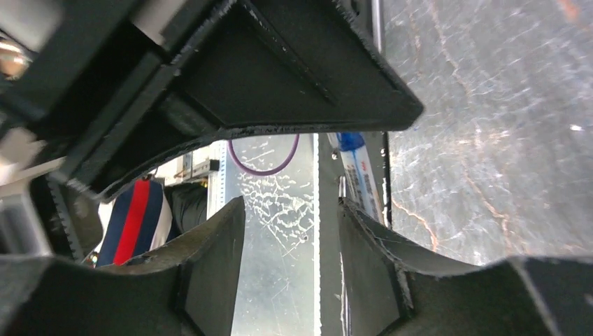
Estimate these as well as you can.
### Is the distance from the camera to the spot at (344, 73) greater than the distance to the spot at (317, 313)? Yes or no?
no

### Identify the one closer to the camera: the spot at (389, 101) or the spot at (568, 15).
spot at (389, 101)

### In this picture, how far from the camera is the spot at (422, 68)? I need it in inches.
12.5

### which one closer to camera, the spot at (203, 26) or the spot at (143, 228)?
spot at (203, 26)

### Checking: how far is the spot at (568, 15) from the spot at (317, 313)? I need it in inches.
16.0

